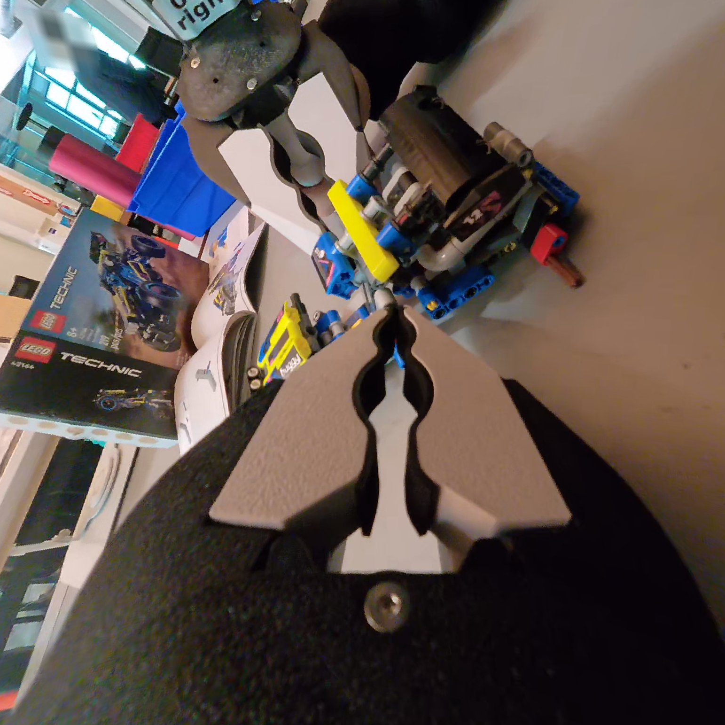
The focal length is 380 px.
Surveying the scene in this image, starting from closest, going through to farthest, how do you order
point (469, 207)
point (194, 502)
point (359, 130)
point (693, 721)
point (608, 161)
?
point (693, 721), point (194, 502), point (469, 207), point (608, 161), point (359, 130)

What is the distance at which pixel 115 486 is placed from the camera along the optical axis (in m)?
0.494

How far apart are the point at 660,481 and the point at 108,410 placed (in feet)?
1.240

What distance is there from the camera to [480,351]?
6.30 inches

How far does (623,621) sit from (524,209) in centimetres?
12.3

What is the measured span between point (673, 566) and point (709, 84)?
0.543ft

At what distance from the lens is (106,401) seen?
13.39 inches

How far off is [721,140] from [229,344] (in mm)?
327

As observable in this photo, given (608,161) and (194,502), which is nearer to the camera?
(194,502)

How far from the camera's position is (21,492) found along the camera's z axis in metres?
0.382

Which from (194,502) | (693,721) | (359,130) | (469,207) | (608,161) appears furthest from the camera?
(359,130)

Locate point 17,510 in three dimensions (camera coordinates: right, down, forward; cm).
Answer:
(-31.1, 13.3, 37.9)

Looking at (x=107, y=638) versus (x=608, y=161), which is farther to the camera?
(x=608, y=161)

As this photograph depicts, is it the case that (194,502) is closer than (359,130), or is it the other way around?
(194,502)

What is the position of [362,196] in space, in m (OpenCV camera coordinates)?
(0.001, -0.068, 0.151)

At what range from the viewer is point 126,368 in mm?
364

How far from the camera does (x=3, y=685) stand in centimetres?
69.0

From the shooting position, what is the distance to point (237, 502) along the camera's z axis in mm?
70

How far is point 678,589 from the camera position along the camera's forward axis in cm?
5.3

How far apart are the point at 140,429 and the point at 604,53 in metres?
0.408

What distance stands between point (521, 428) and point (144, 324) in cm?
40.9

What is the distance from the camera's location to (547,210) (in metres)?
0.128

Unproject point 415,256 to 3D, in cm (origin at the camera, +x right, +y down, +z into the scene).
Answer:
(2.1, -4.0, 13.8)
